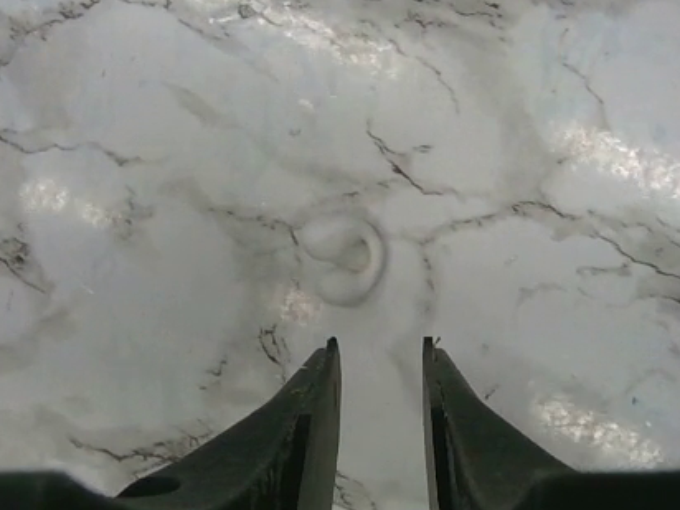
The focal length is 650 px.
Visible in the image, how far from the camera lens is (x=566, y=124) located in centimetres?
18.5

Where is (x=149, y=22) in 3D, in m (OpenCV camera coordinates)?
(-0.057, -0.070, 0.204)

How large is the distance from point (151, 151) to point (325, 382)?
0.115 m

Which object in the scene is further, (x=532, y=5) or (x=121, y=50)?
(x=121, y=50)

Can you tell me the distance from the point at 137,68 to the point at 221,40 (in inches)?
1.10

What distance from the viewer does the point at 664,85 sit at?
7.01 inches

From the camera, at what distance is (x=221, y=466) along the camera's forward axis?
84 millimetres

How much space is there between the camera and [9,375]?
230 millimetres

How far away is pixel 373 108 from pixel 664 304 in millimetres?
105

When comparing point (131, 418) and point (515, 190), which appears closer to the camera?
point (515, 190)

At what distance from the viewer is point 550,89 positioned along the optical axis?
0.184 meters

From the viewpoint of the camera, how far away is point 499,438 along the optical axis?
90 millimetres

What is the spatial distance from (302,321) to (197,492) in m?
0.134

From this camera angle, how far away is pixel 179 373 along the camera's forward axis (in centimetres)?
21.8

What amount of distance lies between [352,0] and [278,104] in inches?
1.47

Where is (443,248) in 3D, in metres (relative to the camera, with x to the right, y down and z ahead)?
(0.032, -0.002, 0.196)

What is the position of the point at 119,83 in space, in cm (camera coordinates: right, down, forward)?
(-6.7, -5.3, 20.9)

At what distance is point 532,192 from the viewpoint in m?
0.189

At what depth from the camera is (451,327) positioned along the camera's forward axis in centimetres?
19.9

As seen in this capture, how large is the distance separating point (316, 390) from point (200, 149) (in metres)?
0.113

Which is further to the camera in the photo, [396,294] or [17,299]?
[17,299]
